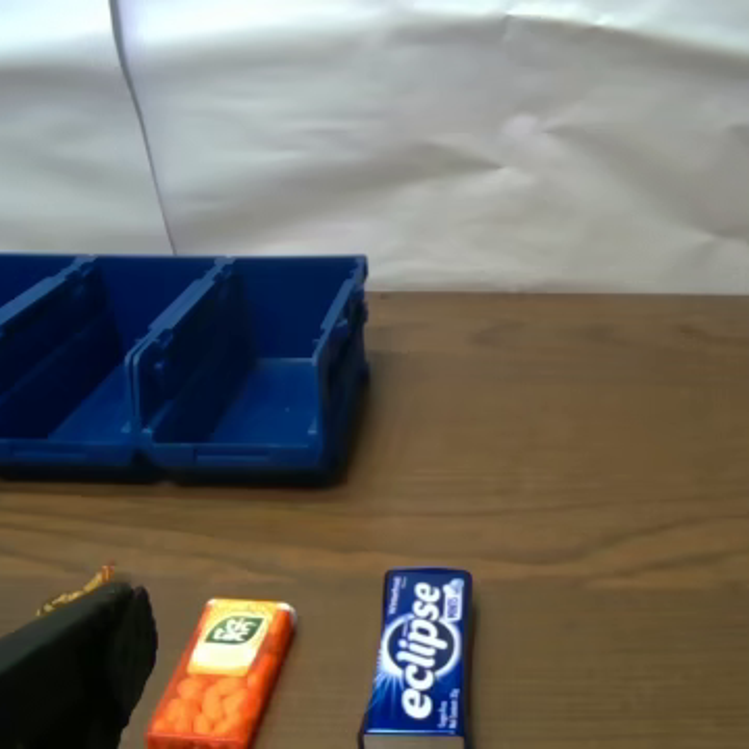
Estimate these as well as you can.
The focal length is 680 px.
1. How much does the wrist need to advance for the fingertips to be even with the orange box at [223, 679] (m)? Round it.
0.10 metres
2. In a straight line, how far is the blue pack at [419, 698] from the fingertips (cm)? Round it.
17 centimetres
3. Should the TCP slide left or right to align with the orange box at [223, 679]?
left
